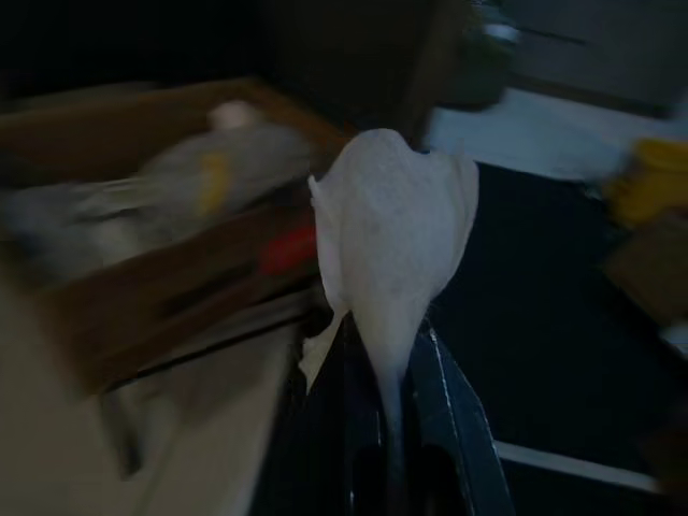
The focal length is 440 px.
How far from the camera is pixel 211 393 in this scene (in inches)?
36.80

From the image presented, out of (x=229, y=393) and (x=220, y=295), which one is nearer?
(x=220, y=295)

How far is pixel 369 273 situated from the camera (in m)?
0.082

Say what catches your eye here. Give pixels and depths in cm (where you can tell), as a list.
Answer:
- box (172, 269)
- white scrap (391, 231): 8.5 cm

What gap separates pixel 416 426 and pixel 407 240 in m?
0.034

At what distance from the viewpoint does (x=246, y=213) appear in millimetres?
514

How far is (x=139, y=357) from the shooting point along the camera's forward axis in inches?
20.58

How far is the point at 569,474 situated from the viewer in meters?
0.930

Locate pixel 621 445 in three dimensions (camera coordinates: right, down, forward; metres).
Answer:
(0.620, 0.434, 0.999)

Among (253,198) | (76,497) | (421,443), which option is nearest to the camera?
(421,443)

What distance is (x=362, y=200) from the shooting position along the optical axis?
0.090 m

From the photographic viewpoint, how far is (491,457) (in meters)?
0.065

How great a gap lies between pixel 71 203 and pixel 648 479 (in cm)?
121.9

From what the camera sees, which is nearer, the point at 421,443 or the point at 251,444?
the point at 421,443

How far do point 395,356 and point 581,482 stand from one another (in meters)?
1.078

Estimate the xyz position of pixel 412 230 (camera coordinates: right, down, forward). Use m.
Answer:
(0.012, -0.005, 0.085)

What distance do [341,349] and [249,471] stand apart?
0.881m

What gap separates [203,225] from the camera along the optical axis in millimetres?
480
